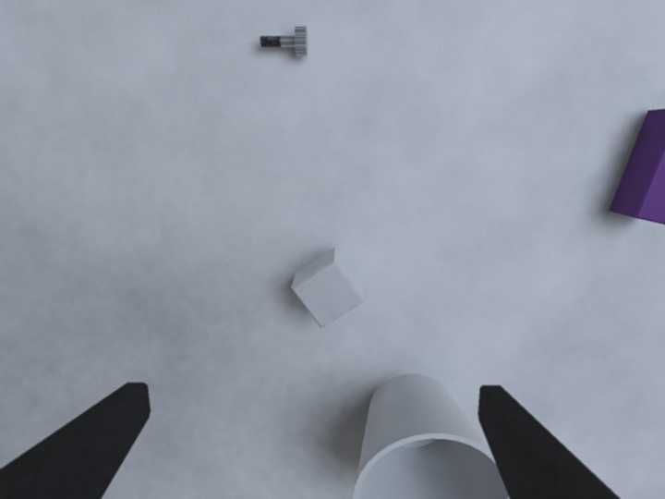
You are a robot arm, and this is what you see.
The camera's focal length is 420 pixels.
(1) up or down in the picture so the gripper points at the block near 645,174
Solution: up
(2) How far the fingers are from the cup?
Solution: 200 millimeters
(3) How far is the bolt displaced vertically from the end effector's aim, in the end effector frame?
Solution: up 128 millimeters
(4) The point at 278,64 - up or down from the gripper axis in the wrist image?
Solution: up
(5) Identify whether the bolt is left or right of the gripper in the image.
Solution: left
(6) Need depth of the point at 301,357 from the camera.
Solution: 284 millimeters
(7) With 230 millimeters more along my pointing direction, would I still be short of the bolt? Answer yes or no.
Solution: no
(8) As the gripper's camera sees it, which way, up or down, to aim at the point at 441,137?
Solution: up
